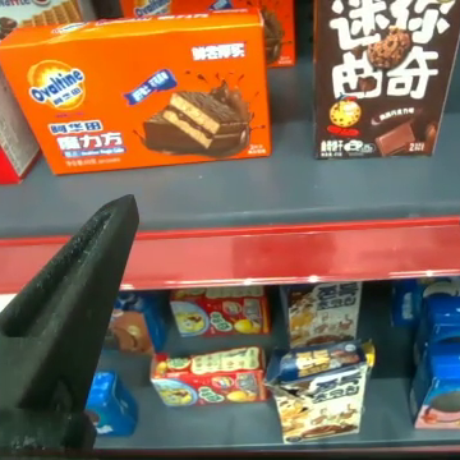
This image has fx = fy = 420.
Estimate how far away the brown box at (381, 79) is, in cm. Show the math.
Physical size ≈ 9.1 cm
Edges: (314, 79), (450, 79)
Apparent size = 450 − 314 = 136 px
Depth = focal length × physical size ÷ apparent size = 420 × 9.1 ÷ 136 = 28.1 cm
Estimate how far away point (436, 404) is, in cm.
52.3
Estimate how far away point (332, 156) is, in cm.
32.2
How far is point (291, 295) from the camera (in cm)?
57.7
